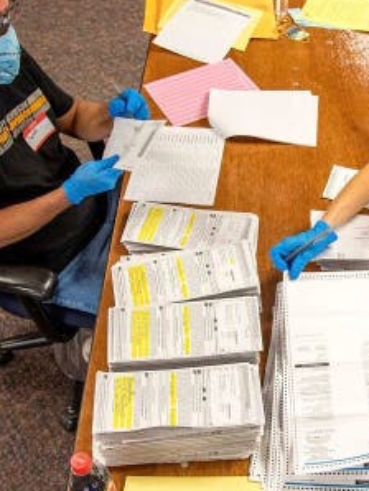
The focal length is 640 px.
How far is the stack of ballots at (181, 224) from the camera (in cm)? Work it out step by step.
Endpoints: (123, 229), (258, 229)
Real span: about 29.3 cm
Span in pixels = 258 - 123 = 135 px
Distance from the camera = focal length * real span / span in pixels = 640 * 29.3 / 135 = 138.9 cm
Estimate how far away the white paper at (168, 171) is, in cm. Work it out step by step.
Endpoints: (128, 170), (221, 169)
Real span: about 22.1 cm
Span in pixels = sqrt((221 - 128)^2 + (170 - 169)^2) = 93 px
Distance from the camera = focal length * real span / span in pixels = 640 * 22.1 / 93 = 152.1 cm
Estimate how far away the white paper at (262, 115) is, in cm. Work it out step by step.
Endpoints: (206, 117), (318, 118)
Real span: about 28.9 cm
Span in pixels = sqrt((318 - 206)^2 + (118 - 117)^2) = 112 px
Distance from the camera = focal length * real span / span in pixels = 640 * 28.9 / 112 = 165.1 cm
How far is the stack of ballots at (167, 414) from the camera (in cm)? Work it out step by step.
Endpoints: (93, 420), (263, 410)
Real span: about 28.2 cm
Span in pixels = sqrt((263 - 93)^2 + (420 - 410)^2) = 170 px
Distance from the camera = focal length * real span / span in pixels = 640 * 28.2 / 170 = 106.2 cm
